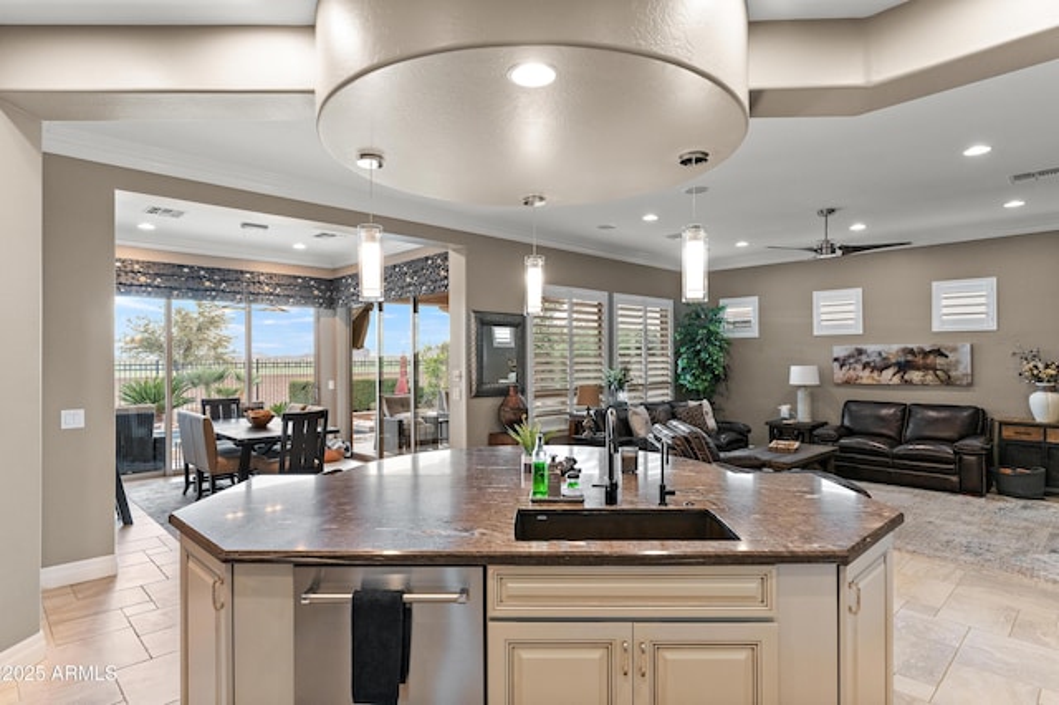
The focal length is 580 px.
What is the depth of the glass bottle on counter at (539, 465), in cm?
240.0
